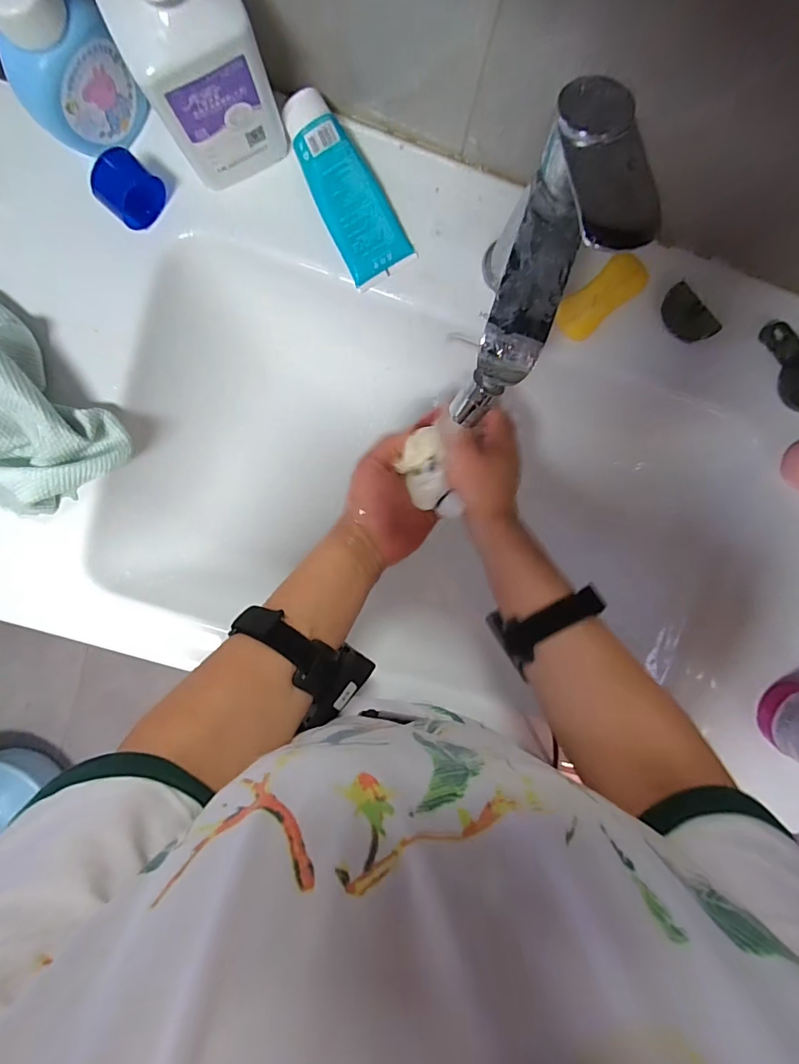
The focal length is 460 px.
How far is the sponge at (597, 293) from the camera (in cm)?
41.5
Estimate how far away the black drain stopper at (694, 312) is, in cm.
42.7
